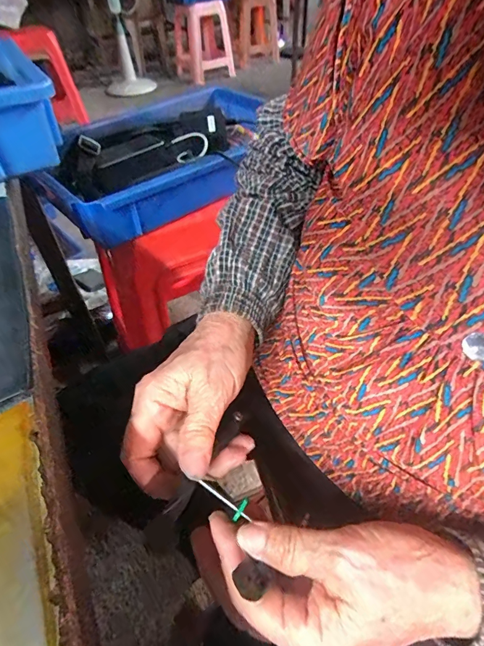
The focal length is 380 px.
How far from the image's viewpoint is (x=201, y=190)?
0.558m

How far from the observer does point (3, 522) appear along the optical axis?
148 millimetres

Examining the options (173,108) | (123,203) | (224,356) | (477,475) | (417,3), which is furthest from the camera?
(173,108)

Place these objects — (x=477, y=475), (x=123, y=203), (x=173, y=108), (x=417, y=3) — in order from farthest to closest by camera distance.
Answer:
(x=173, y=108)
(x=123, y=203)
(x=477, y=475)
(x=417, y=3)

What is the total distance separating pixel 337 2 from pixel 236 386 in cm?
22.7

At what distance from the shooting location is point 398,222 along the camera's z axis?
0.601 ft

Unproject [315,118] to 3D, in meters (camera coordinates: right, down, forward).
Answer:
(0.051, -0.143, 0.268)

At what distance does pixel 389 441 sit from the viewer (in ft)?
0.777

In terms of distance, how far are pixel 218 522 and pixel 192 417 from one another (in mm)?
60

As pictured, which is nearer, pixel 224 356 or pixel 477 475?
pixel 477 475

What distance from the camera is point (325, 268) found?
0.740 ft

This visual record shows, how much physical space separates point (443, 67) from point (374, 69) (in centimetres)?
4.3

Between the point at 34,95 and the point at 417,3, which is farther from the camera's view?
the point at 34,95

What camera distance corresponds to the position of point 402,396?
208 mm

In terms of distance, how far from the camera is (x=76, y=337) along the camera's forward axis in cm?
101.4

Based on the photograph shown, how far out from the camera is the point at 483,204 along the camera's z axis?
15.7 centimetres

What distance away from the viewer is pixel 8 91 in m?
0.326

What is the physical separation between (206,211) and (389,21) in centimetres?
43.9

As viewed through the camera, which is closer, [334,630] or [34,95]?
[334,630]

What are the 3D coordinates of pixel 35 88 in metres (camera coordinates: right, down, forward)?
(-0.180, -0.205, 0.335)

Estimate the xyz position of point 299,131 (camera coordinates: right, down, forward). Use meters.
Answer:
(0.044, -0.149, 0.298)

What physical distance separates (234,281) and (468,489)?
19.2 centimetres

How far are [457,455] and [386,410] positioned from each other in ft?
0.136
